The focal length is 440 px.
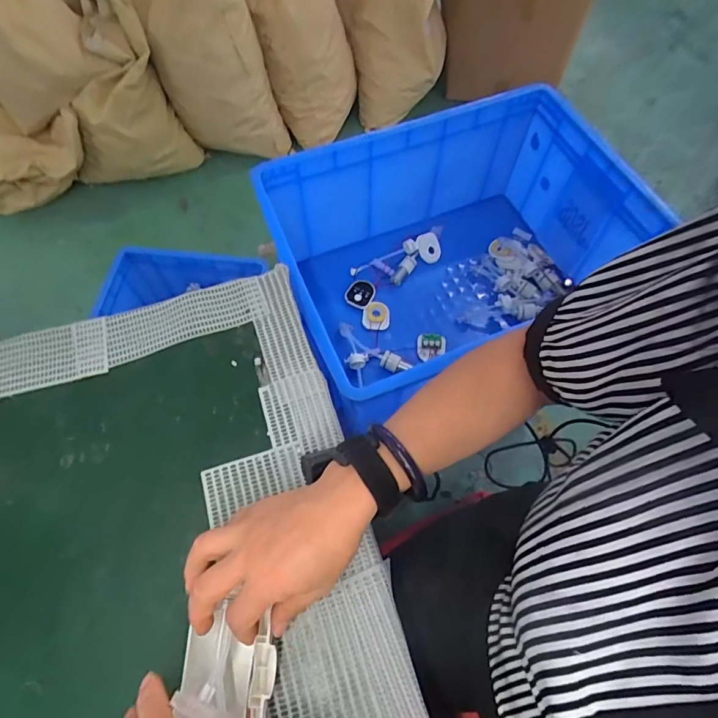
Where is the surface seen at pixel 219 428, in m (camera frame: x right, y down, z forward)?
(-0.136, 0.068, 0.428)

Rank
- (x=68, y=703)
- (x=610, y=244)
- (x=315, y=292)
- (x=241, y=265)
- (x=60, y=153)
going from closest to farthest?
1. (x=68, y=703)
2. (x=610, y=244)
3. (x=315, y=292)
4. (x=241, y=265)
5. (x=60, y=153)

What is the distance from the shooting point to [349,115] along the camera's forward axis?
165.4 cm

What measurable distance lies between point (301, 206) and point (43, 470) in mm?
532

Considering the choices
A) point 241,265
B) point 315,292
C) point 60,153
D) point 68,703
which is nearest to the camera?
point 68,703

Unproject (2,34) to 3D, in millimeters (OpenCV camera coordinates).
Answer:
(-928, -845, 1142)

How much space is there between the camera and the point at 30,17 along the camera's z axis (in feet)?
3.853

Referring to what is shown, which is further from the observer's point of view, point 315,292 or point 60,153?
point 60,153

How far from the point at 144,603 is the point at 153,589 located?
0.040 feet

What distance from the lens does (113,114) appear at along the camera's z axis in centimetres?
132.8

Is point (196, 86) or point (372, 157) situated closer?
point (372, 157)

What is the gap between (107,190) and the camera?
1557 millimetres

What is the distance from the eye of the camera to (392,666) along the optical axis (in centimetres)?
34.5

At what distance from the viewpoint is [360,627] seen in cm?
35.5

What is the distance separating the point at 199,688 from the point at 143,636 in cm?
7.4

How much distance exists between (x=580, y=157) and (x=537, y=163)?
0.107 meters

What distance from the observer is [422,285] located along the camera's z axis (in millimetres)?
831

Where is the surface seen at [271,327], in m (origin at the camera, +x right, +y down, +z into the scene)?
(-0.095, -0.034, 0.476)

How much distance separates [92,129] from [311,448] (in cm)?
146.8

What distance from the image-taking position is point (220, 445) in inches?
16.56

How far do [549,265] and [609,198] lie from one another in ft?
0.531

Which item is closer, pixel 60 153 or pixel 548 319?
pixel 548 319

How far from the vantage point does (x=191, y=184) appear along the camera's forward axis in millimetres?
1549
